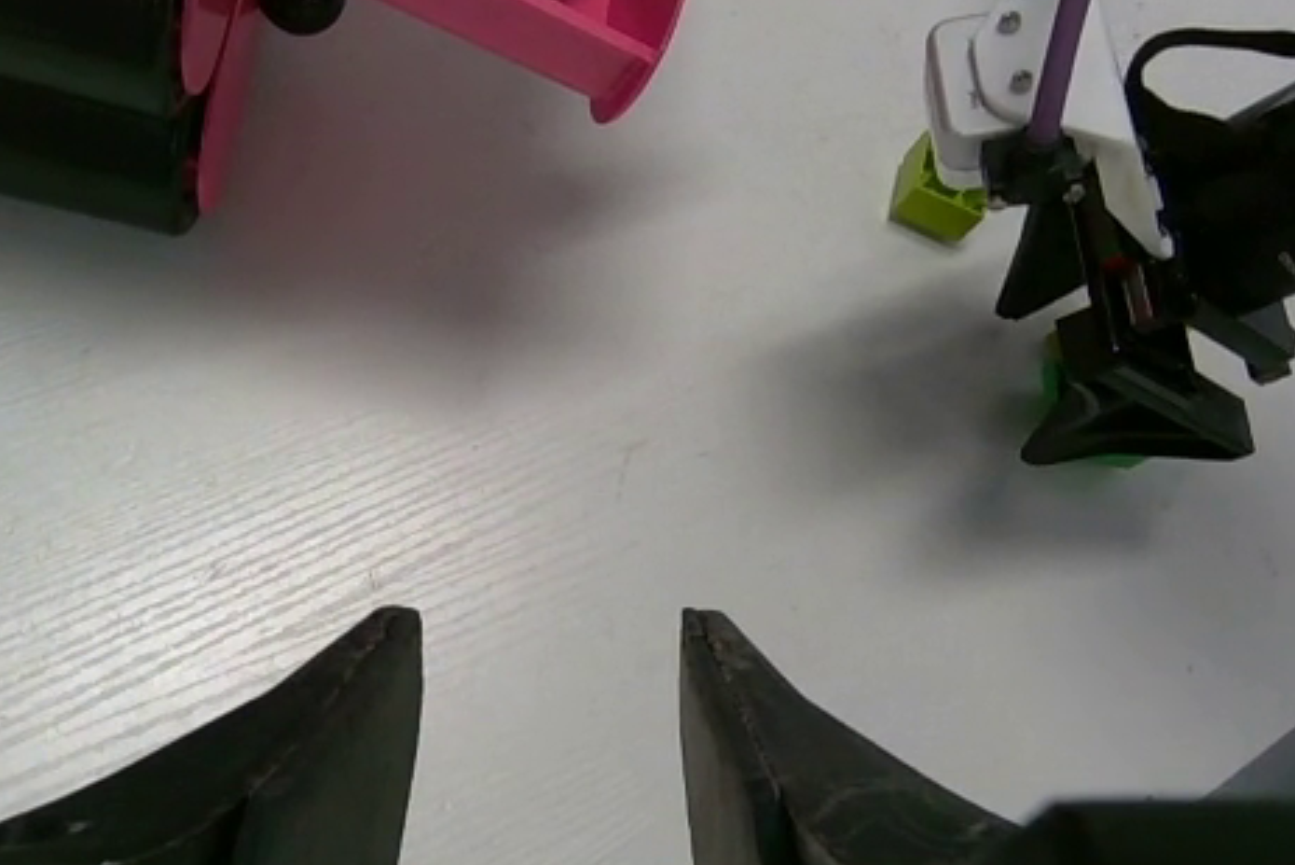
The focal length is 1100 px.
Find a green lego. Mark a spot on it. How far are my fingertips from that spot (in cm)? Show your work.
Where the fingertips would meet: at (546, 632), depth ≈ 14.9 cm
Green lego: at (938, 211), depth ≈ 44.1 cm
Forward = object depth − fingertip depth = 44.1 − 14.9 = 29.2 cm
Right of the fingertips ≈ 14.7 cm
Down from the fingertips ≈ -13.7 cm
Total distance = √(forward² + right² + down²) = √(29.2² + 14.7² + (-13.7)²) = 35.4 cm
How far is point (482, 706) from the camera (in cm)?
34.5
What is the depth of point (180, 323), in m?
0.36
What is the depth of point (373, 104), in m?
0.40
